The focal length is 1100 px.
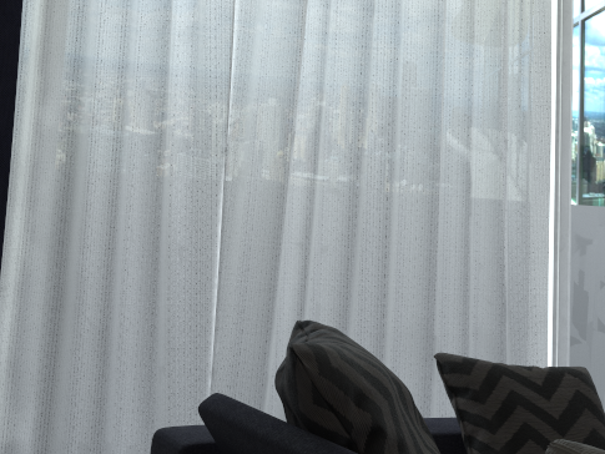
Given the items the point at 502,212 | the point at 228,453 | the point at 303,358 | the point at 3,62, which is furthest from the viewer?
the point at 502,212

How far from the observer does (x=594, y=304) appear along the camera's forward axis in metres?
3.83

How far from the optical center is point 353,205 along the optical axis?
3.16m

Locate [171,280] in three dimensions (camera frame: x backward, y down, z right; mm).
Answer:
(-2981, 138, -349)

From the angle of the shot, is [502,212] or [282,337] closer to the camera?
[282,337]

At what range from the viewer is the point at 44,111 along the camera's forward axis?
2807mm

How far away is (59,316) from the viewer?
2790mm

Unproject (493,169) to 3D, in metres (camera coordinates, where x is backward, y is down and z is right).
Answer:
(-3.40, -0.18, 0.58)

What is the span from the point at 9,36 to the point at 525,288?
1754 mm

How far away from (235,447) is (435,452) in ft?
1.23

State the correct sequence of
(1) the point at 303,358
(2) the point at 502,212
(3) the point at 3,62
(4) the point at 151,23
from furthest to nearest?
(2) the point at 502,212 > (4) the point at 151,23 > (3) the point at 3,62 > (1) the point at 303,358

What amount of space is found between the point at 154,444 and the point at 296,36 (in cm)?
119

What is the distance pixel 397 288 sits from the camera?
10.9 ft

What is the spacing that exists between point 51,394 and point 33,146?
61 cm

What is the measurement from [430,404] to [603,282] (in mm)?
904

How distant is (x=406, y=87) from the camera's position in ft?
10.9

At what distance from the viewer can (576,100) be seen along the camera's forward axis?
12.4 feet

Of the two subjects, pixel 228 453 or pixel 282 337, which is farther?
pixel 282 337

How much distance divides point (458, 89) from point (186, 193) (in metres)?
0.95

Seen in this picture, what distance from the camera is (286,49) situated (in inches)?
120

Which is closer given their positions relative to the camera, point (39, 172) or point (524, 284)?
point (39, 172)

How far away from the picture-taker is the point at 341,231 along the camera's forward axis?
317 centimetres

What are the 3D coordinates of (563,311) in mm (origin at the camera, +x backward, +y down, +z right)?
(-3649, 258, 826)
